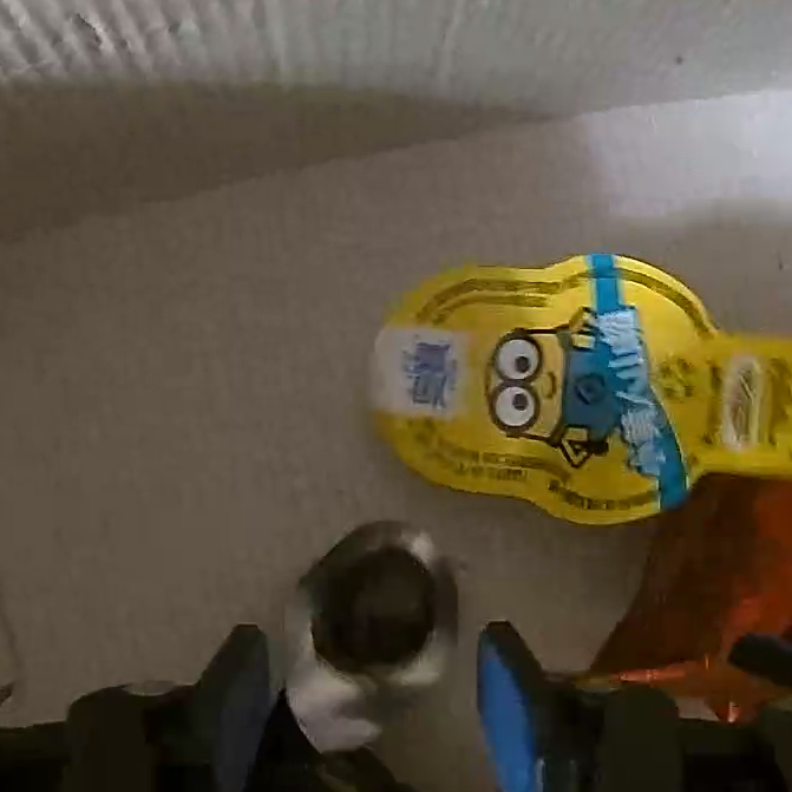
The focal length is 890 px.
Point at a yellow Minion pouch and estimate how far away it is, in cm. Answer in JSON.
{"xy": [582, 387], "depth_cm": 17.0}
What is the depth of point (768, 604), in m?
0.15
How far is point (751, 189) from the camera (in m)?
0.20
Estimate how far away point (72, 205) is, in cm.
17.3
